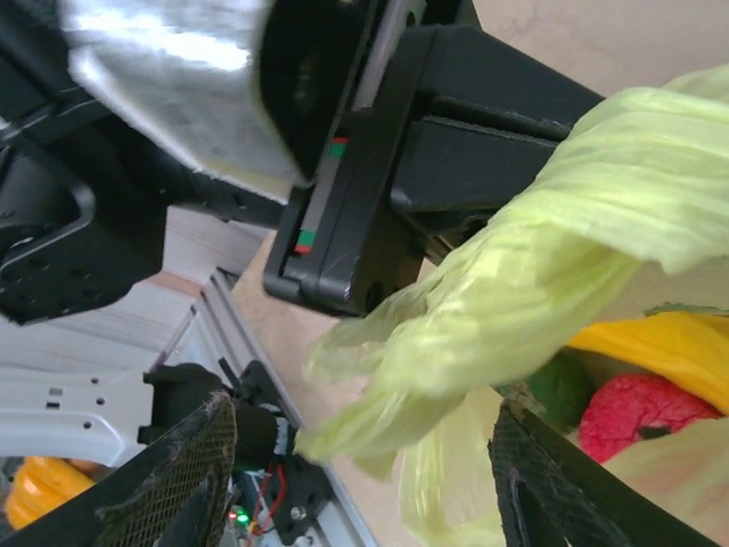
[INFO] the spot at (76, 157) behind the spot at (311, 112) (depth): 76mm
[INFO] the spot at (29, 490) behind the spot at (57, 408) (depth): 324mm
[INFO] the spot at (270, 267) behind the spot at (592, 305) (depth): 40mm
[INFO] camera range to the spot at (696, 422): 200mm
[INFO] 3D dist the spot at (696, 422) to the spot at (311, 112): 223mm
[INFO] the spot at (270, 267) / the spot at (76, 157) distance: 92mm
